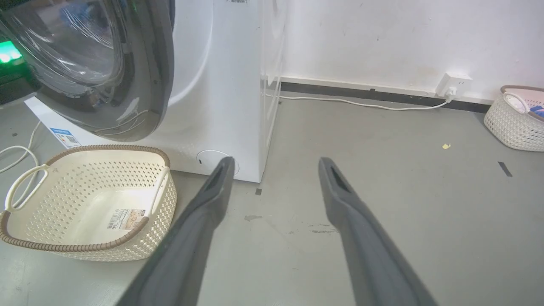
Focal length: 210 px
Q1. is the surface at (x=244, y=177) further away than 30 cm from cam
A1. Yes

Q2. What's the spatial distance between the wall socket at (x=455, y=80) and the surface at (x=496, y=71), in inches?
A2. ~6.4 in

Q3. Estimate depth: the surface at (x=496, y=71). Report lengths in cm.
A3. ~75.7 cm

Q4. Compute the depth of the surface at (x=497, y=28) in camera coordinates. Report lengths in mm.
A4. ~659 mm

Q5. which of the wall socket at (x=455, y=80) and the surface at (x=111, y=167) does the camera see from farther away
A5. The wall socket at (x=455, y=80)

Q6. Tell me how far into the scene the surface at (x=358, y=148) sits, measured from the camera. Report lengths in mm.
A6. ~720 mm

